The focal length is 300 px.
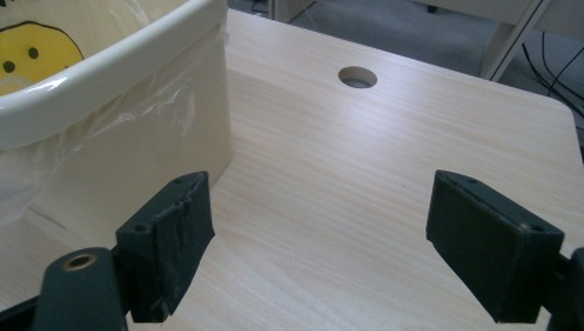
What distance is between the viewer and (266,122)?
0.319 metres

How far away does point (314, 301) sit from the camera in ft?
0.671

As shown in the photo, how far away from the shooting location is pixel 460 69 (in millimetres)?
1599

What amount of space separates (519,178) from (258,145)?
0.254m

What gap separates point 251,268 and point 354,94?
0.237m

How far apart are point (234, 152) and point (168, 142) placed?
11.1cm

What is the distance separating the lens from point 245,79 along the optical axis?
369mm

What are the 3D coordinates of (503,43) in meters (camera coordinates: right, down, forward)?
(0.985, -0.566, 1.380)

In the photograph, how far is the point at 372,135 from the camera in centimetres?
31.3

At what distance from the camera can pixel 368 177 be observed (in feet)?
0.907

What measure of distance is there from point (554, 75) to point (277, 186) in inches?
80.34

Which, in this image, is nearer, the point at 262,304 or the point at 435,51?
the point at 262,304

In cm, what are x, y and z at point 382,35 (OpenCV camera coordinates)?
(54.7, -78.4, 179.8)

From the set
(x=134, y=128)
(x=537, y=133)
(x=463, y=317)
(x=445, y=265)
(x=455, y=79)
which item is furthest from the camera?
(x=455, y=79)

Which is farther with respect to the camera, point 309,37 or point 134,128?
point 309,37

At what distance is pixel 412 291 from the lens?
0.693ft

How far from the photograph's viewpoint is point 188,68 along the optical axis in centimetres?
16.7

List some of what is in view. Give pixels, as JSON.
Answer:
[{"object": "clear plastic bag", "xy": [103, 131]}]
